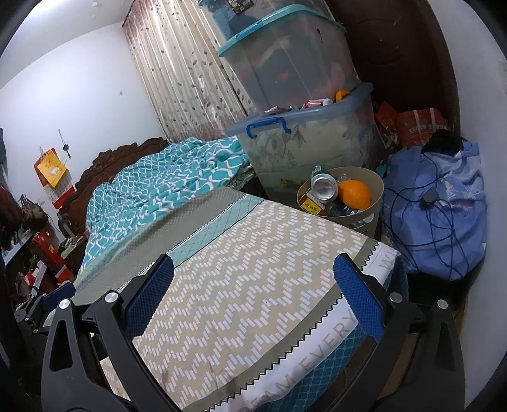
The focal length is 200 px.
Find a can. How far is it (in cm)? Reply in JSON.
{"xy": [324, 186], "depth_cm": 39.1}
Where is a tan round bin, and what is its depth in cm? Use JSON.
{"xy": [367, 176], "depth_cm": 43.4}
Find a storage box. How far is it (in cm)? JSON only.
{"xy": [293, 57], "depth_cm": 42.8}
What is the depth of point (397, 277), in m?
0.22
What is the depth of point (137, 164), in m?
1.94
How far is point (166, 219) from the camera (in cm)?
62.8
